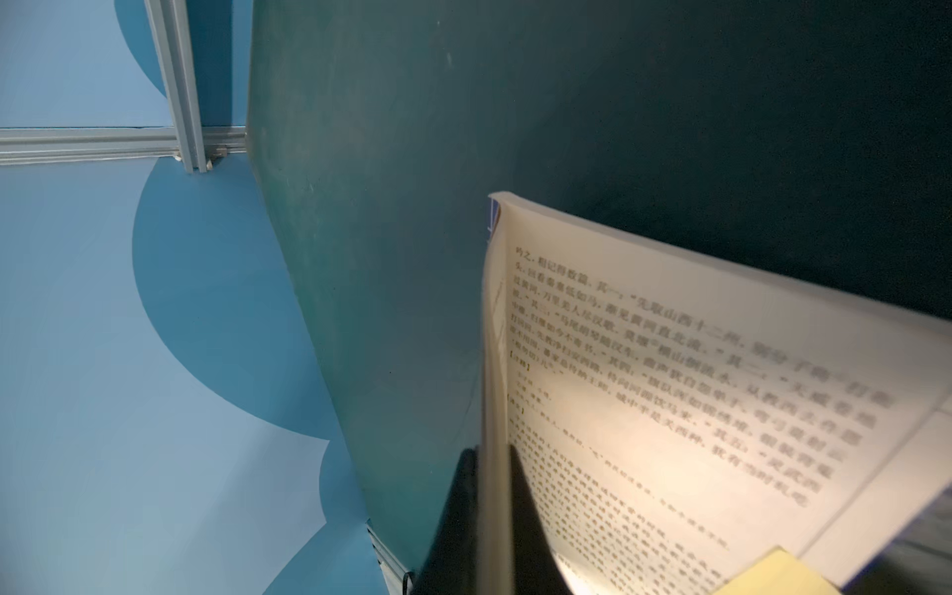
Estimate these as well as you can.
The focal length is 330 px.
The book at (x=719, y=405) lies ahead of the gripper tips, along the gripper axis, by 1.6 cm.
